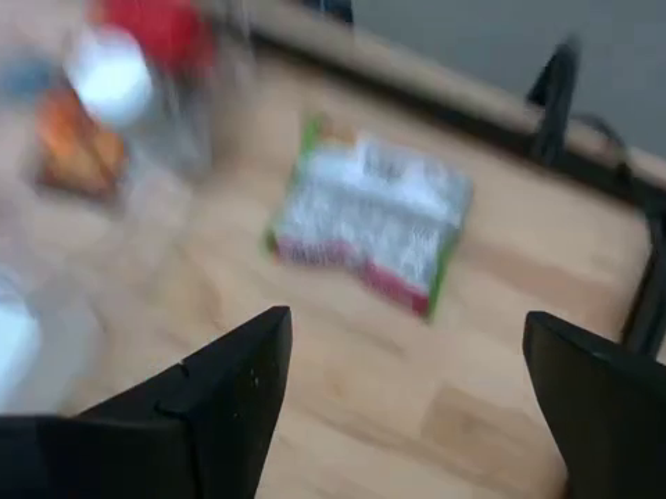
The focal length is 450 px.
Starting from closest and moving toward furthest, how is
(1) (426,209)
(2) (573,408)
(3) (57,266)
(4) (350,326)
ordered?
(2) (573,408) → (1) (426,209) → (4) (350,326) → (3) (57,266)

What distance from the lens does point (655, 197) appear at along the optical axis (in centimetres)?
32.0

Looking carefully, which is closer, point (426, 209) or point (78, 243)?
point (426, 209)

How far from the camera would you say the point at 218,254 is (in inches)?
14.27

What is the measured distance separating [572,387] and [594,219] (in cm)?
29.9

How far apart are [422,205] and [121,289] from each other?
243 mm

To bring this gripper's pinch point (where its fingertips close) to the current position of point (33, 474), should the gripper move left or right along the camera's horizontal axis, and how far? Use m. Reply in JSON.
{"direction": "left", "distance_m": 0.043}

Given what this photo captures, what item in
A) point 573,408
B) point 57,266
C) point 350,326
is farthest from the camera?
point 57,266

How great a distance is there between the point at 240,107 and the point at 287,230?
12.2cm

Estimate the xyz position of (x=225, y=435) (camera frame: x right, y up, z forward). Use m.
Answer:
(-0.016, -0.029, 0.071)

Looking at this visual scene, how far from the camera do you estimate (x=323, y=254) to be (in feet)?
1.06

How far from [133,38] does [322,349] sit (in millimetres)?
250

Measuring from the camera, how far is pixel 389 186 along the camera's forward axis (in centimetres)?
31.5

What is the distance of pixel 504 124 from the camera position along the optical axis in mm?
348

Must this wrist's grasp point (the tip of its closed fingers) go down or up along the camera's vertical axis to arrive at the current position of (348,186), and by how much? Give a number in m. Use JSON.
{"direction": "up", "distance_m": 0.064}

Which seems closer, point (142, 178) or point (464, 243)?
point (464, 243)

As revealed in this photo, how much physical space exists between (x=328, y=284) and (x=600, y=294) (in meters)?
0.20

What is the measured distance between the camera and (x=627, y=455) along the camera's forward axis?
2.61 inches

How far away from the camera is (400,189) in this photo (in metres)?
0.31

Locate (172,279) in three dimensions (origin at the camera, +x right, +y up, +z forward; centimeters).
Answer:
(-12.5, -2.3, 36.3)

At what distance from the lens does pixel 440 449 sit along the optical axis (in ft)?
1.04

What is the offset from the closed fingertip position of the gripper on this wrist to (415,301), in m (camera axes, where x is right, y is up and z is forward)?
(0.039, -0.017, 0.205)

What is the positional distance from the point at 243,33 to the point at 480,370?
315 millimetres

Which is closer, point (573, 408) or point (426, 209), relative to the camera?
point (573, 408)

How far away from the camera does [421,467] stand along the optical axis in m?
0.32

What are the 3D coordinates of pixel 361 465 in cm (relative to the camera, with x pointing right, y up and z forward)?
(2.1, -15.5, 32.2)

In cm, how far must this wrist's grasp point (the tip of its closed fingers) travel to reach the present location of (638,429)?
5.2
